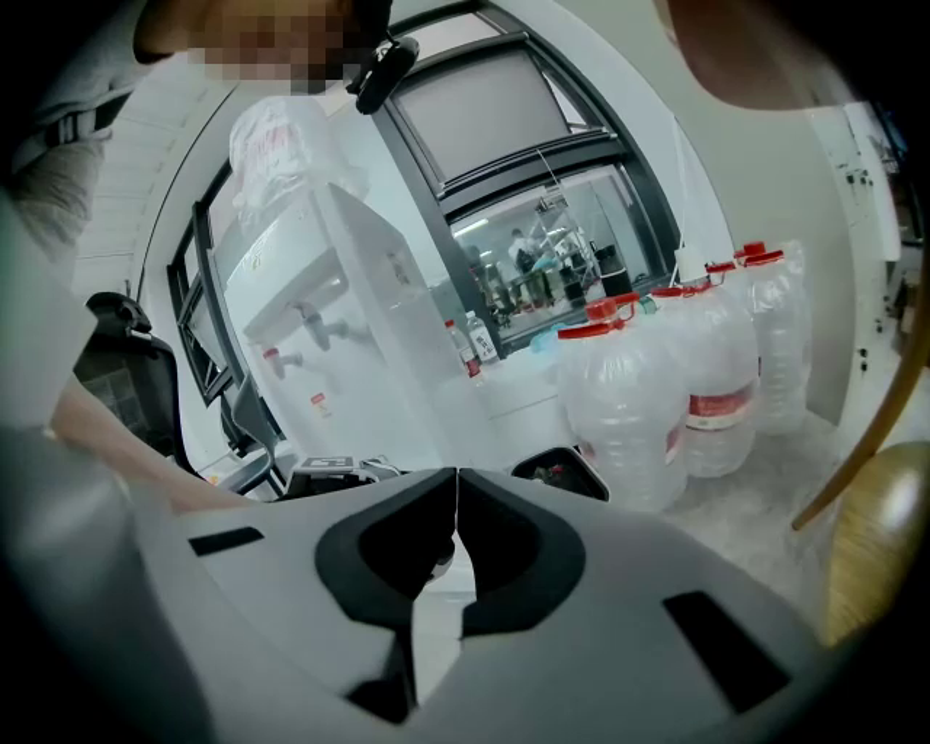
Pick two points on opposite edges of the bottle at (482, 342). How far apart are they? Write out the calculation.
Physical size ≈ 19.7 cm
Opposite edges: (469, 311), (491, 363)
Size in the image = √((491 - 469)² + (363 - 311)²) = 56 px
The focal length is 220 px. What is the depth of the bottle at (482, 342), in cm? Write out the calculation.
Distance = focal length × physical size / size in the image = 220 × 19.7 / 56 = 77.4 cm
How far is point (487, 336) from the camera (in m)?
0.753
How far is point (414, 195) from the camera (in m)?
0.711
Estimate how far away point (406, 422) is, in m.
0.306
